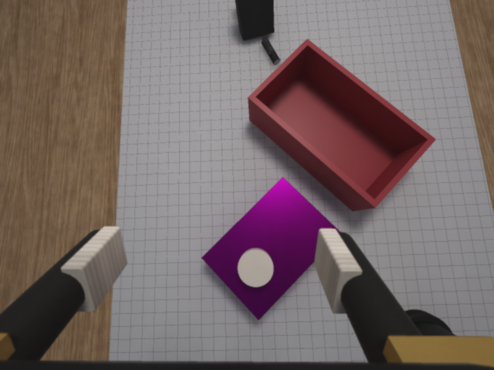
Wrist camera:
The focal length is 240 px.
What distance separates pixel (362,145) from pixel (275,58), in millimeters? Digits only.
222
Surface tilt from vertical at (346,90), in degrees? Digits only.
0
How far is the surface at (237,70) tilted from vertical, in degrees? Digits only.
90
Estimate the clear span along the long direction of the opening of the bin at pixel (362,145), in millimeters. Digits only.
223
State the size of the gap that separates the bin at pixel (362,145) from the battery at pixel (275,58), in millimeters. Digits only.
37
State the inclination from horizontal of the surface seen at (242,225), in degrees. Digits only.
0
